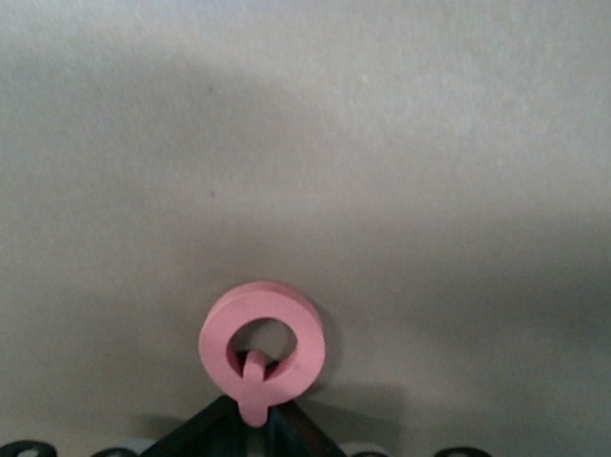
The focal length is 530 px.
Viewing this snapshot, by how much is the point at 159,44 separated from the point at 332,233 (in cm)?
6.3

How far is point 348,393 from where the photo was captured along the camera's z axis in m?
0.149

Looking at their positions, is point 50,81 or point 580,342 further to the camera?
point 580,342

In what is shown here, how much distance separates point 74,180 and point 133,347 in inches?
1.87

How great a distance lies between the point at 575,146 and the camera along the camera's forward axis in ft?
0.449

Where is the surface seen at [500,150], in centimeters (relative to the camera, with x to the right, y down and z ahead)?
(4.9, -2.0, 13.6)

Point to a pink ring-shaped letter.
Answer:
[265, 352]

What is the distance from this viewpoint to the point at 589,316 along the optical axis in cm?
14.7

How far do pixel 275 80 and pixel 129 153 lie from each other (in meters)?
0.041

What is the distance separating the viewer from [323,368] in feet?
0.482

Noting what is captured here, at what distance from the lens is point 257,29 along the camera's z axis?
128 millimetres

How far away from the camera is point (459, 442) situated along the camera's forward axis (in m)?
0.154

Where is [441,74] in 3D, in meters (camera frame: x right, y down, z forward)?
(0.033, -0.038, 0.132)

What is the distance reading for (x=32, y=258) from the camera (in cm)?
13.7

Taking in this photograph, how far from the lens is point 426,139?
135 mm

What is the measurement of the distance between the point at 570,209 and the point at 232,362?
0.097 m
